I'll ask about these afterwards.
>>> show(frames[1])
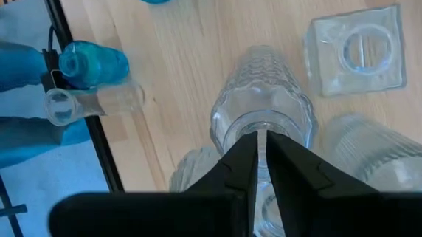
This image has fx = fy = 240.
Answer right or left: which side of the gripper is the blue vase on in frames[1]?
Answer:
left
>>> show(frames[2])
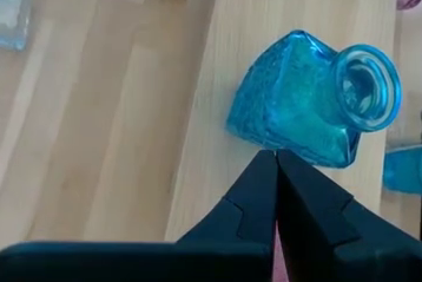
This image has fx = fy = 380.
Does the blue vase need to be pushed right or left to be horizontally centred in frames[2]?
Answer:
left
